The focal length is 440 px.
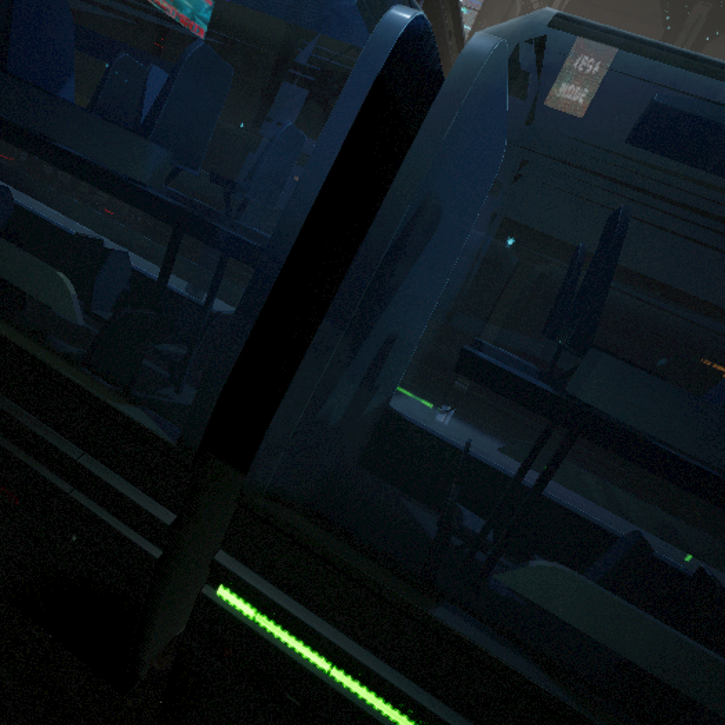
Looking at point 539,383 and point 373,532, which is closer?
point 539,383

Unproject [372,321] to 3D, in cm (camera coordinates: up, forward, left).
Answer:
(23, 255, -5)

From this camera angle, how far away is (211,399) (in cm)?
232

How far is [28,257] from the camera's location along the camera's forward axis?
2.91m

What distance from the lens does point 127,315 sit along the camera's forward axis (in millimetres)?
3265

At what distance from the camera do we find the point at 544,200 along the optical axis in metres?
23.9

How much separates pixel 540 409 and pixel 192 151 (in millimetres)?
3007

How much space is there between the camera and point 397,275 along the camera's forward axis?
8.41ft

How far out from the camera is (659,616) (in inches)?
163

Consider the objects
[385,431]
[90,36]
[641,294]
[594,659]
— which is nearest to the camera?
[594,659]

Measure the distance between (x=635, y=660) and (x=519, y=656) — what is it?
21.2 inches

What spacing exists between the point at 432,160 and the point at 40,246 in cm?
609

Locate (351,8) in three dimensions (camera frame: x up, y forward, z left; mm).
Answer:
(2362, 3080, 78)

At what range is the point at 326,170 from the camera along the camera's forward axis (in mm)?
2262

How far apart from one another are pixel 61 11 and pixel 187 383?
129 inches

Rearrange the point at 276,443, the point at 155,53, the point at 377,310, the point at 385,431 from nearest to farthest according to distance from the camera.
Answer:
1. the point at 276,443
2. the point at 377,310
3. the point at 385,431
4. the point at 155,53

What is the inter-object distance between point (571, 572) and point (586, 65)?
3982 cm

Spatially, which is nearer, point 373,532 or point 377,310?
point 377,310

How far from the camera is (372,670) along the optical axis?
2190 mm

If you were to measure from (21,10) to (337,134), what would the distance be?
2.79m

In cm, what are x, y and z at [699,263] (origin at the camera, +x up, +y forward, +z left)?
(482, 2218, -1650)

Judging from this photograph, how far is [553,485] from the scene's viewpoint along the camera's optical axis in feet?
27.1

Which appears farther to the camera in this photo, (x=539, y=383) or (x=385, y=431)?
(x=385, y=431)
